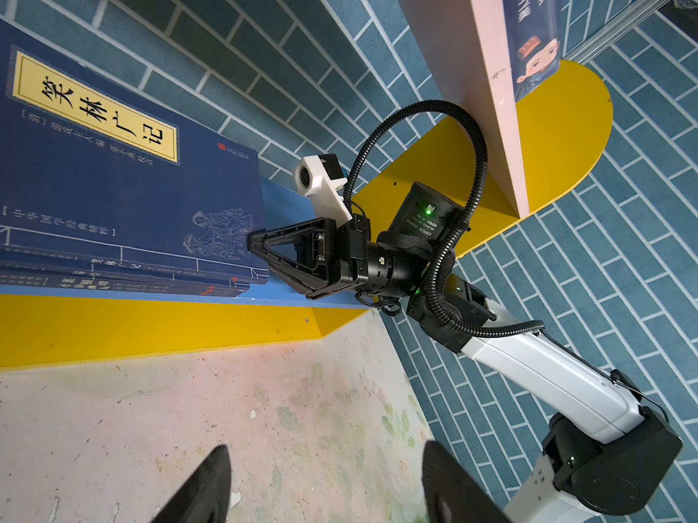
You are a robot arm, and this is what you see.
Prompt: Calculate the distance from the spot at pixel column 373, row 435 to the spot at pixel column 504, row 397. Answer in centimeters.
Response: Roughly 39.4 cm

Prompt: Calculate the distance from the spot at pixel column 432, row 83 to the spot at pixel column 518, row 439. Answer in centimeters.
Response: Roughly 79.3 cm

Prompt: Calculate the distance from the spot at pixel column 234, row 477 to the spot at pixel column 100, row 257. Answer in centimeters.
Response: Roughly 29.4 cm

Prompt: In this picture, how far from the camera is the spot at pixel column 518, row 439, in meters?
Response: Roughly 0.732 m

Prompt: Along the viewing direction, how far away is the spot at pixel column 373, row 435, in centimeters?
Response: Roughly 56.6 cm

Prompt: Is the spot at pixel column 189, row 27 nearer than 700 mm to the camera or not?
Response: Yep

